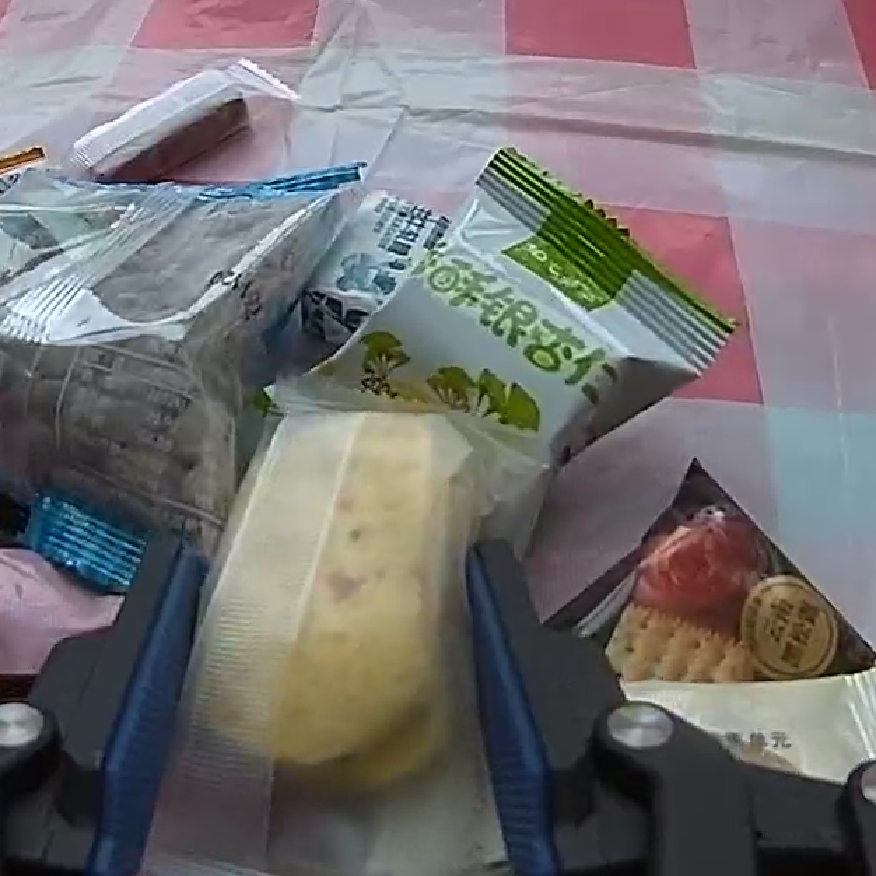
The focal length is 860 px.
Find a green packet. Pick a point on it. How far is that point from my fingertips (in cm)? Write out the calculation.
Where the fingertips would meet: at (339, 580), depth ≈ 12.9 cm
Green packet: at (538, 322), depth ≈ 14.8 cm
Forward = object depth − fingertip depth = 14.8 − 12.9 = 1.9 cm
Right of the fingertips ≈ 3.5 cm
Down from the fingertips ≈ -4.0 cm
Total distance = √(forward² + right² + down²) = √(1.9² + 3.5² + (-4.0)²) = 5.6 cm
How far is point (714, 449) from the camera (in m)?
0.160
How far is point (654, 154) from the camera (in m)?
0.208
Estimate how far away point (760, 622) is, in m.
0.123
